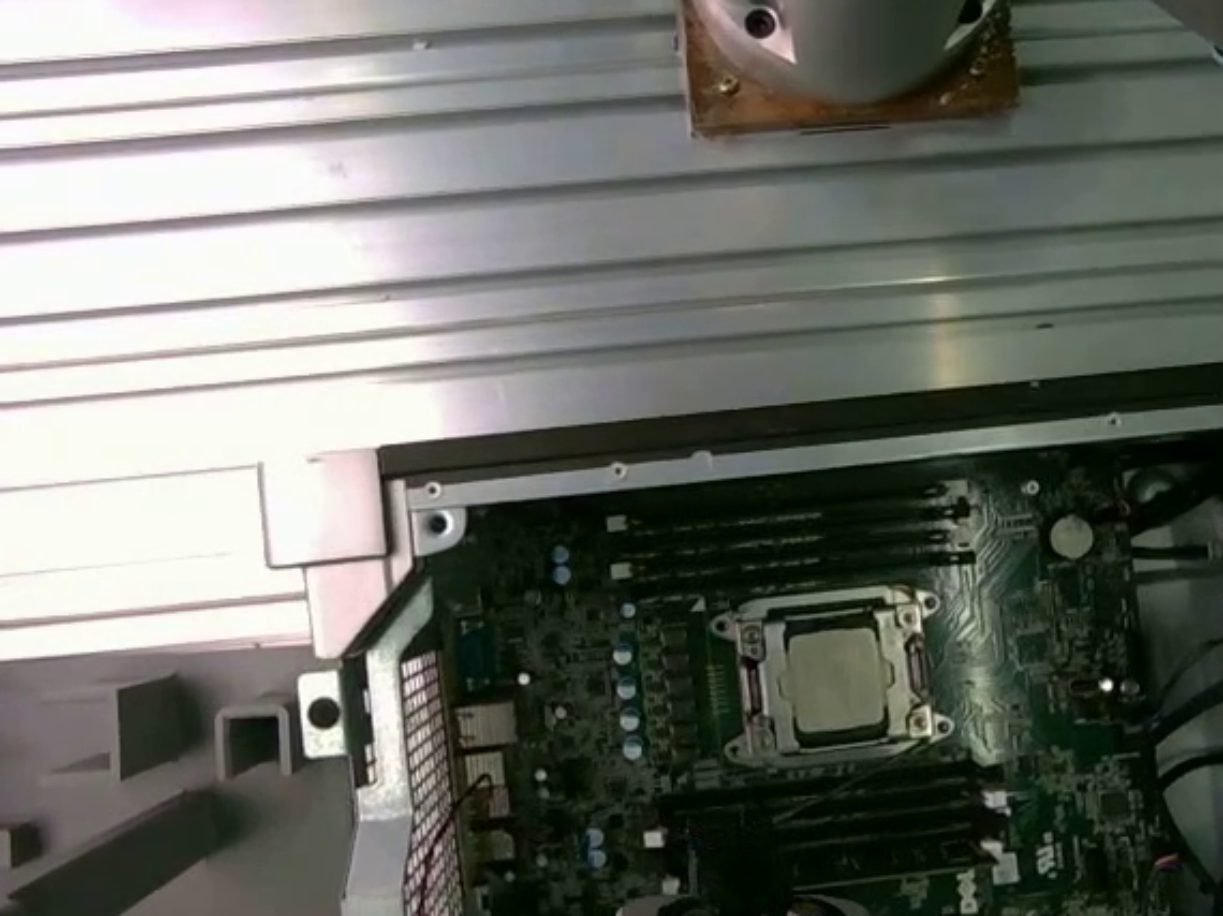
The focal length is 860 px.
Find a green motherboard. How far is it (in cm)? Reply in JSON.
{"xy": [932, 618], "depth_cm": 38.1}
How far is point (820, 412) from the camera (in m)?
0.230
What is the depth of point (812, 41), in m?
0.363
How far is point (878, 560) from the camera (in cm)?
37.8
